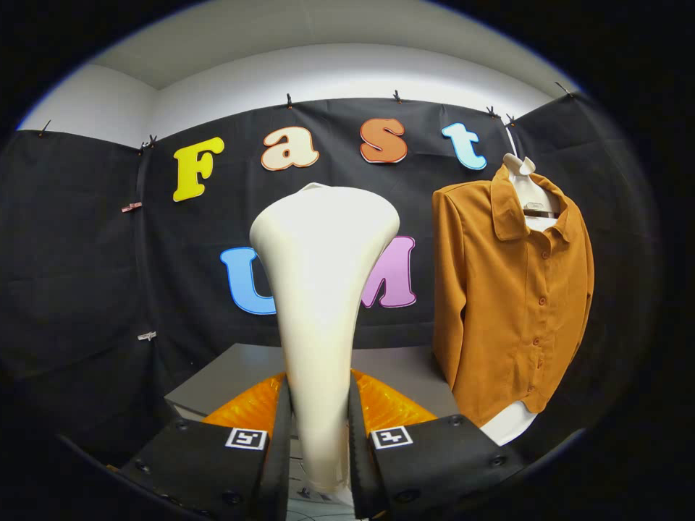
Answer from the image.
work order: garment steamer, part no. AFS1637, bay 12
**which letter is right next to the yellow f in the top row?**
the letter a is right next to the yellow f.

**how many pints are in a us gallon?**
there are 8 pints in a us gallon.

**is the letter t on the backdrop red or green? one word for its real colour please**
blue

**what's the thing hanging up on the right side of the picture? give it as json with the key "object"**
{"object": "shirt"}

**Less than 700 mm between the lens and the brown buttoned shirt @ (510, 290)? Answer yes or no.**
yes

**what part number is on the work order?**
the part number is AFS1637.

